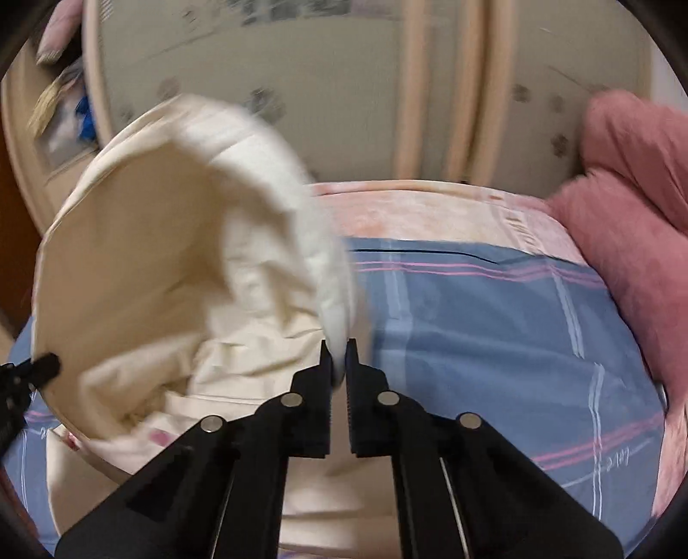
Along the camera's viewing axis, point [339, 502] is 15.6 cm out.
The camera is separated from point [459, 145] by 57.9 cm.
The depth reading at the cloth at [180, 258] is 18.5 cm.
